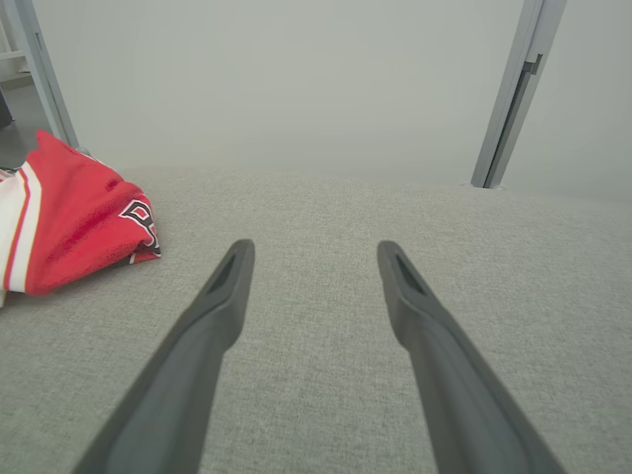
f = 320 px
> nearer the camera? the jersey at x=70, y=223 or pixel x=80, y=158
the jersey at x=70, y=223
